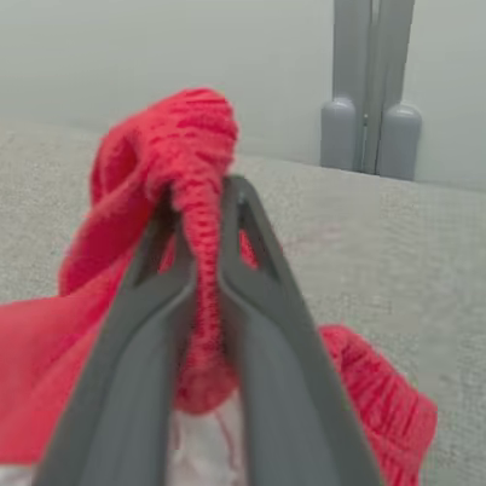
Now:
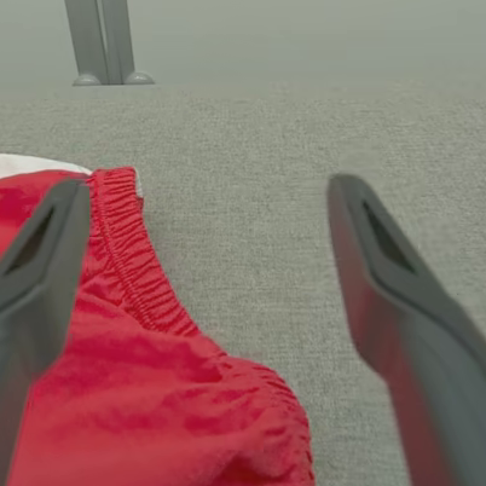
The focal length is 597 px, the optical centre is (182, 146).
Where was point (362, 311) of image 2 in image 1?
on the gripper
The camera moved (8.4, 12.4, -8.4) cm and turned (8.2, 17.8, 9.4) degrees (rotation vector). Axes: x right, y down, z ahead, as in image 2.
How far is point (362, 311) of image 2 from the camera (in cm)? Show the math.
In image 1: it moves with the camera, so can't triangulate
Estimated depth ≈ 8.7 cm
